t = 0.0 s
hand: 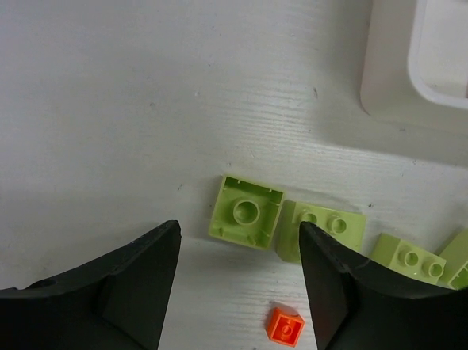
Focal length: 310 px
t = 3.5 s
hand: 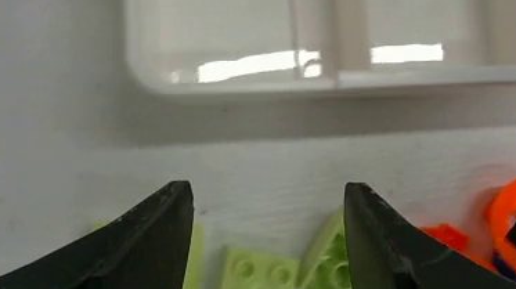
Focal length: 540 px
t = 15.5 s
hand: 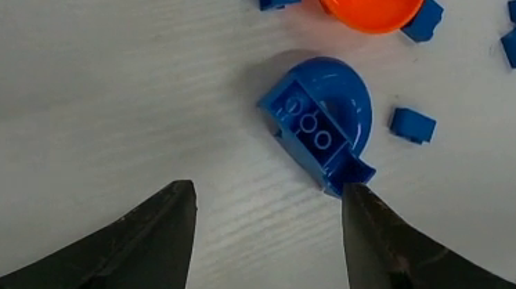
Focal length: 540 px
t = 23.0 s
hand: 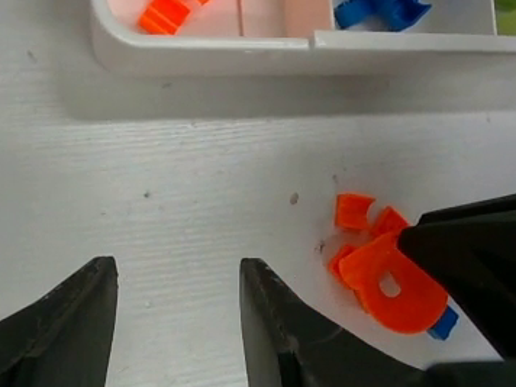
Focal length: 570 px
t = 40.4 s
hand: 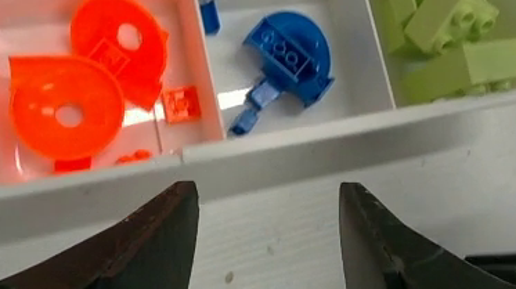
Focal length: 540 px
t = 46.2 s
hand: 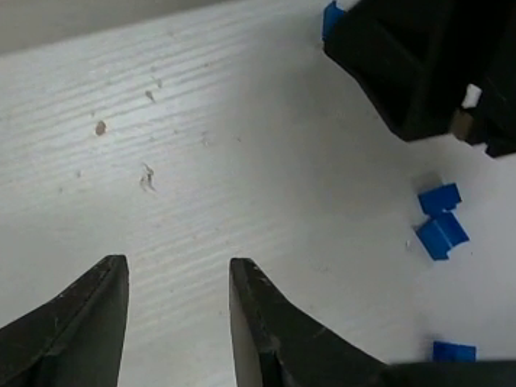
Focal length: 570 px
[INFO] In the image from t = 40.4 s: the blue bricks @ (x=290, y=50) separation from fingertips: 139 mm
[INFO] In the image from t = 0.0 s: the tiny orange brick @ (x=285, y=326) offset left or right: Right by 22 mm
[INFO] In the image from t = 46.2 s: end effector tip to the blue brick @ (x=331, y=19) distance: 157 mm
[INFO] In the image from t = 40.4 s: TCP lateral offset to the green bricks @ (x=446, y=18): Right by 77 mm
